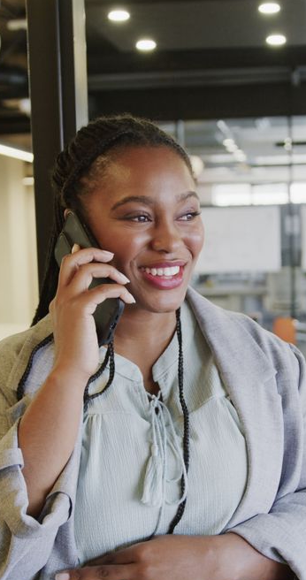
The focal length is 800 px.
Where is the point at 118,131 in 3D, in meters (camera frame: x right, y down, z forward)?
(-0.06, -0.27, 1.38)

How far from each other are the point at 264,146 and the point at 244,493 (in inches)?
285

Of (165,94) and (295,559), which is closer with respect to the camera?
(295,559)

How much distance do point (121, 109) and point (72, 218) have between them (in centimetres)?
743

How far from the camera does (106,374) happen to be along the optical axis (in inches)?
53.9

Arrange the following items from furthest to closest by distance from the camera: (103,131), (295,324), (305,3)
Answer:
1. (295,324)
2. (305,3)
3. (103,131)

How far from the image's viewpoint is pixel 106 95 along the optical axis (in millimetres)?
8724

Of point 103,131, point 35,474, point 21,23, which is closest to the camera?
point 35,474

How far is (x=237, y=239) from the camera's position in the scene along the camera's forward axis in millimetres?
7881

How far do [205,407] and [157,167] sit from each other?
41 centimetres

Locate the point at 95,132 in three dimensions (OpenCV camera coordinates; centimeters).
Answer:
(-10, -27, 142)

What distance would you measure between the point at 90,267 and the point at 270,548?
53 centimetres

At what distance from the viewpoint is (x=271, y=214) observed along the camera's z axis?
7856 millimetres

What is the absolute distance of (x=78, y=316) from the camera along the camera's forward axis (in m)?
1.22

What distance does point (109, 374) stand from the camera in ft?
4.44

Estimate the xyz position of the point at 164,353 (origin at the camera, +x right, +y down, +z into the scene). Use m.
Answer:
(0.02, 0.11, 1.44)

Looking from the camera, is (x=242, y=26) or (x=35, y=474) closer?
(x=35, y=474)

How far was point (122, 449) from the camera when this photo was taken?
50.8 inches

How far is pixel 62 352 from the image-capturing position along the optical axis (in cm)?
122

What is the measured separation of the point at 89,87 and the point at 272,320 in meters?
3.09

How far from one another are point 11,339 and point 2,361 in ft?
0.18

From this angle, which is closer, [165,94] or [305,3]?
[305,3]

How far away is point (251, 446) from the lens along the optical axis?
1.33m
